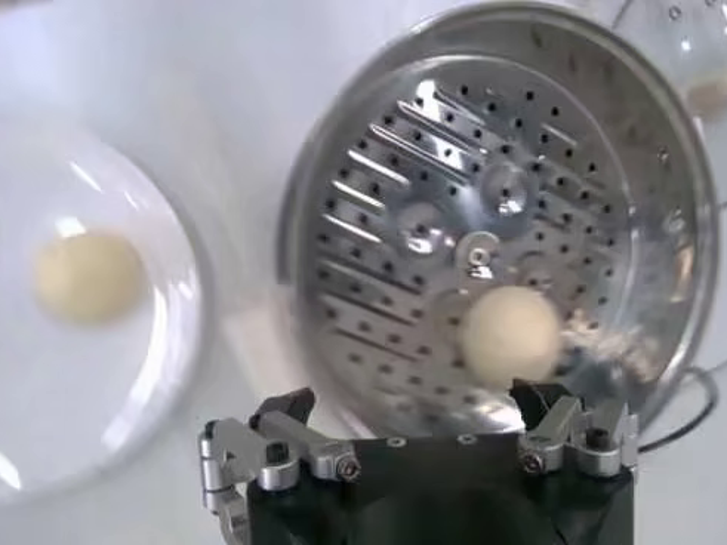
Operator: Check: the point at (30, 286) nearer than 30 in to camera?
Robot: Yes
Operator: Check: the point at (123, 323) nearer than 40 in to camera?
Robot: Yes
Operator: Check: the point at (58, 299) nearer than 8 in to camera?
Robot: No
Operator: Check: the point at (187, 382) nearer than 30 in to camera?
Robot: Yes
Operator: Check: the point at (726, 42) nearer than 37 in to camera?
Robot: Yes
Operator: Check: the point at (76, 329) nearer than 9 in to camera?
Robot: No
